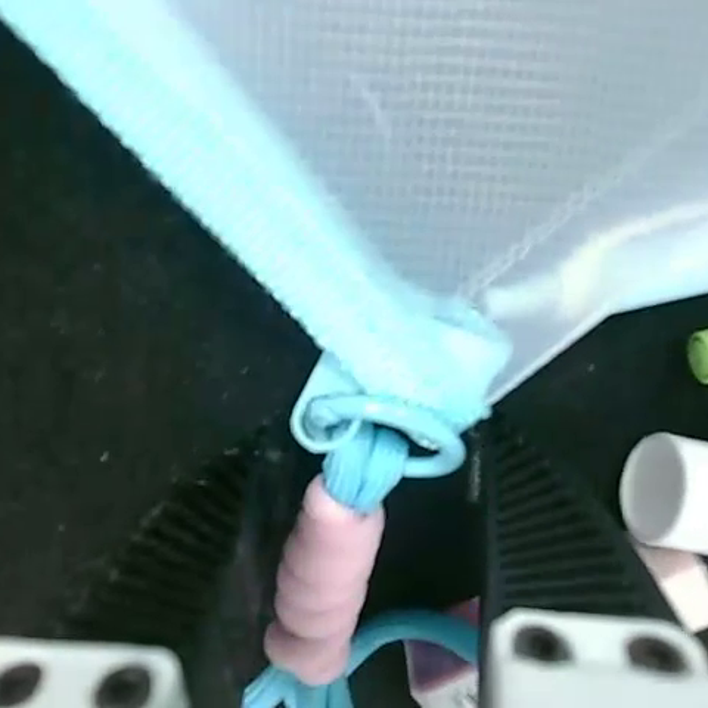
Edge to edge, the ridged pink grip near (331, 549) spans 1.5 cm.
The ridged pink grip near (331, 549) is at a depth of 10.9 cm.
